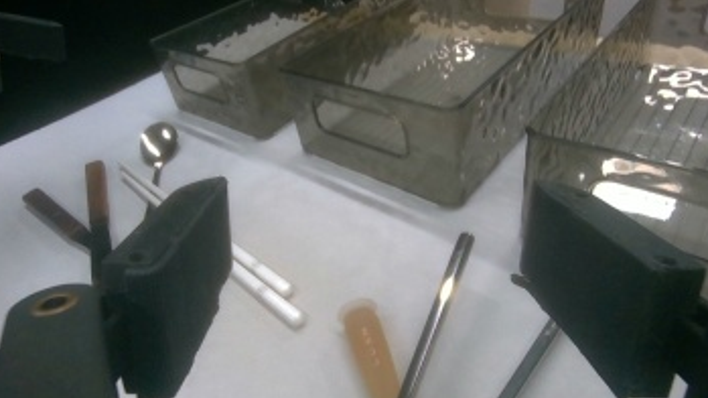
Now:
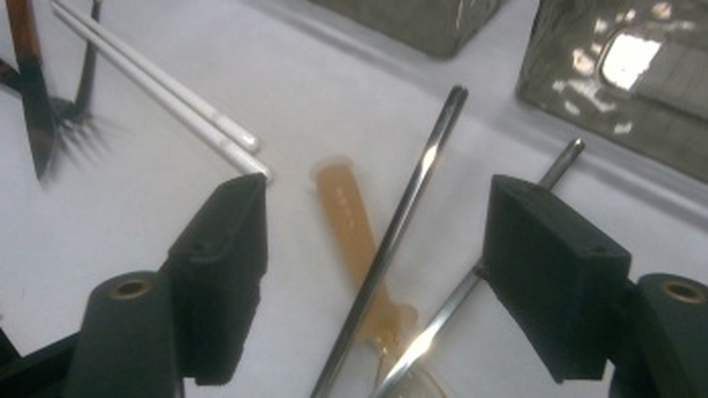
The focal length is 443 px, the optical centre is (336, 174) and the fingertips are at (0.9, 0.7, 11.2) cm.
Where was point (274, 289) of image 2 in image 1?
out of view
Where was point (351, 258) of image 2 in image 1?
[378, 397]
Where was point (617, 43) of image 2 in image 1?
[597, 190]
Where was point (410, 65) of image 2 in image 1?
[424, 214]
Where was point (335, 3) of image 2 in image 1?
[357, 164]
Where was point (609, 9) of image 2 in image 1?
[582, 163]
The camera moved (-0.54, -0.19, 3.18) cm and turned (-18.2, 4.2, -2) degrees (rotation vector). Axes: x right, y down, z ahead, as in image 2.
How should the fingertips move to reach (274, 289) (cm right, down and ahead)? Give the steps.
In image 1: out of view, so can't triangulate
Depth by eye ≈ 18.7 cm
Right of the camera = (x − centre x) × depth / focal length = (274 − 336) × 18.7 / 443 = -2.6 cm
Down from the camera = (y − centre y) × depth / focal length = (289 − 174) × 18.7 / 443 = 4.9 cm
From the fingertips = (right, down, depth) − fingertips = (-2.6, 4.9, 18.7) − (0.9, 0.7, 11.2) = (-3.5, 4.2, 7.5) cm
Between the fingers? no
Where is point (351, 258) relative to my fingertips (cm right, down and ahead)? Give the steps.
In image 1: (378, 397)
Lens distortion: small
Without the rotation = (378, 397) rotated by (18.2, -4.2, 2) degrees = (338, 241)
Shift in y = 241 − 258 = -17 px
Pixels from centre = 241 − 174 = 67 px
Depth = (focal length × move down − pixels from centre × move ahead) / shift = (443 × (-0.19) − 67 × 3.18) / (-17) = (-84.17 − 213.06) / (-17) = -297.23 / (-17) = 17.5 cm
Right of the camera = (x − centre x) × depth / focal length = (351 − 336) × 17.5 / 443 = 0.6 cm
Down from the camera = (y − centre y) × depth / focal length = (258 − 174) × 17.5 / 443 = 3.3 cm
From the fingertips = (right, down, depth) − fingertips = (0.6, 3.3, 17.5) − (0.9, 0.7, 11.2) = (-0.3, 2.6, 6.3) cm
Between the fingers? no
